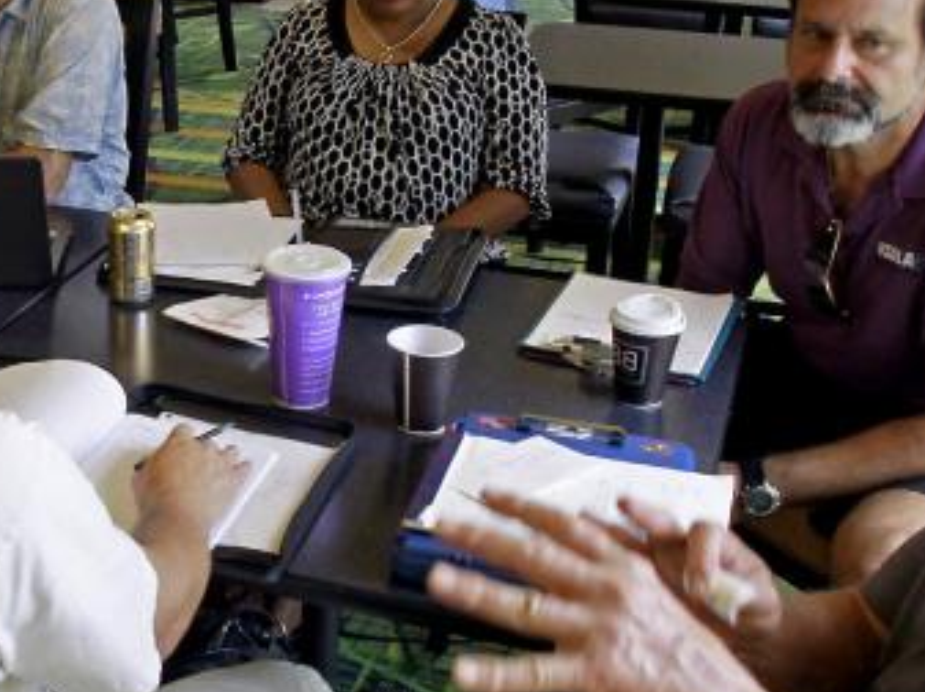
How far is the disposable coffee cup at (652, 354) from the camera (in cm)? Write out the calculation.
Opposite edges: (647, 289), (647, 405)
Real size ≈ 14.1 cm
Size in the image = 405 - 289 = 116 px
Focal length ≈ 1640 px
Distance from the camera = focal length × real size / size in the image = 1640 × 14.1 / 116 = 199.3 cm
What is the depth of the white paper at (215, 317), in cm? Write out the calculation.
Opposite edges: (163, 310), (269, 324)
Real size ≈ 14.5 cm
Size in the image = √((269 - 163)² + (324 - 310)²) = 107 px
Distance from the camera = focal length × real size / size in the image = 1640 × 14.5 / 107 = 222.2 cm
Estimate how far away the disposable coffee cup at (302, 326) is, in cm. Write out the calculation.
Opposite edges: (312, 243), (285, 407)
Real size ≈ 19.8 cm
Size in the image = √((312 - 285)² + (407 - 243)²) = 166 px
Distance from the camera = focal length × real size / size in the image = 1640 × 19.8 / 166 = 195.6 cm
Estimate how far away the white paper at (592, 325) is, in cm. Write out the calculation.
Opposite edges: (546, 307), (724, 342)
Real size ≈ 24.9 cm
Size in the image = √((724 - 546)² + (342 - 307)²) = 181 px
Distance from the camera = focal length × real size / size in the image = 1640 × 24.9 / 181 = 225.6 cm
